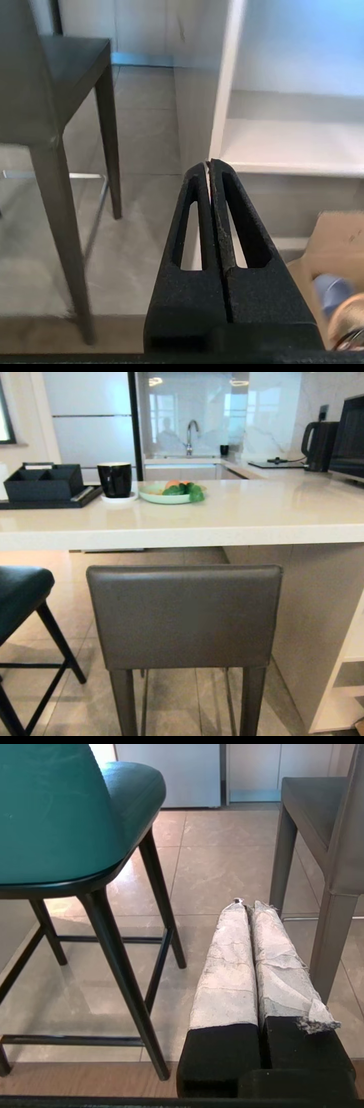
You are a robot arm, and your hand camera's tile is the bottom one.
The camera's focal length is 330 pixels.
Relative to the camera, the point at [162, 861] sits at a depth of 171.7 cm.
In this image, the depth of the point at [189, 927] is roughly 128.4 cm.
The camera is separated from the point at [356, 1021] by 87.8 cm.
